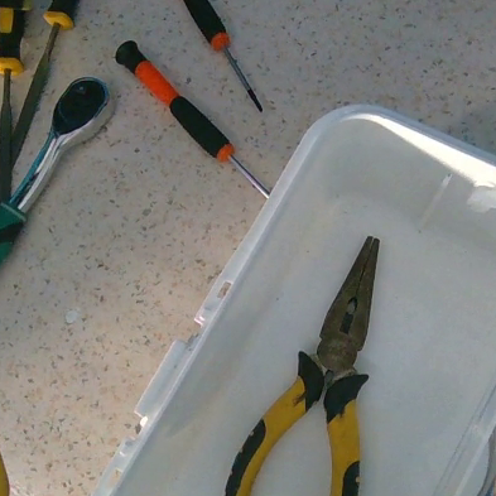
On which side of the orange-banded screwdriver at (x=130, y=58) do the gripper's jaws appear in the photo, left or right? Answer: right
To be centred horizontally in the shot, must the black-and-yellow screwdriver at (x=59, y=14) move to the right or to the left? Answer: right
